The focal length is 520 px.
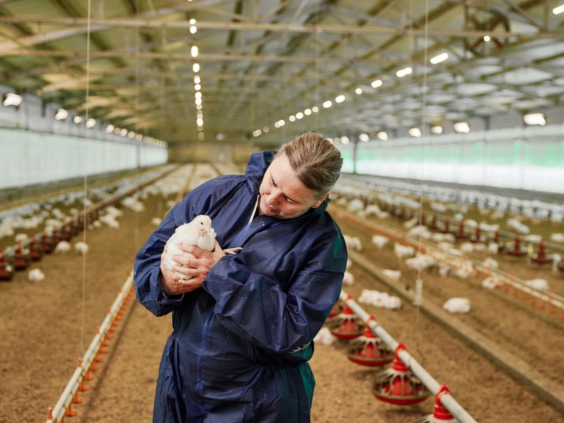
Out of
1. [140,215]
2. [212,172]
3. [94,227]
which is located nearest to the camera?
[212,172]

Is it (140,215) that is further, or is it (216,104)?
(216,104)

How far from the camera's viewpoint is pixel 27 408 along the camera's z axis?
2942 mm

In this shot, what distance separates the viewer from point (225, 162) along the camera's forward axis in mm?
7514

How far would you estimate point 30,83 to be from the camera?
4.69 metres

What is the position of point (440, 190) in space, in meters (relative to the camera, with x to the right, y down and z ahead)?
(3.37, -0.45, 11.13)

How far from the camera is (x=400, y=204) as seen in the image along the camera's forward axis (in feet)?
42.6

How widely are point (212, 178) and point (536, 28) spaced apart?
7546mm

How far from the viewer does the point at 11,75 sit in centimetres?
401

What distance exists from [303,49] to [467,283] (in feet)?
19.6

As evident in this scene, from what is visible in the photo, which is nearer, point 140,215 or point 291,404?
point 291,404

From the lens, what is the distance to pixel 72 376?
11.0ft

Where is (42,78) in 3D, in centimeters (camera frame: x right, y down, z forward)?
(-231, -128, 502)

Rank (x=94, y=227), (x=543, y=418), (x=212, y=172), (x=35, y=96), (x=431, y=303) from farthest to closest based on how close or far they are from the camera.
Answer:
(x=94, y=227) → (x=212, y=172) → (x=431, y=303) → (x=35, y=96) → (x=543, y=418)

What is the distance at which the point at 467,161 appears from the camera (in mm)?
9921

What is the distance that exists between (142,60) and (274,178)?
423 inches

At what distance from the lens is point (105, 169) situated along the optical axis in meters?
9.57

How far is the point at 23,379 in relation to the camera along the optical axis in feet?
11.1

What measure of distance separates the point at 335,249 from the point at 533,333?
170 inches

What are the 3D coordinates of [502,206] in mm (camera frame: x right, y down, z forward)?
(4703, -102, 11187)

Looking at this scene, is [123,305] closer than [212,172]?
Yes

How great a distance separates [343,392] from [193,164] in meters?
8.19

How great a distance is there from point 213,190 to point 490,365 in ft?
11.8
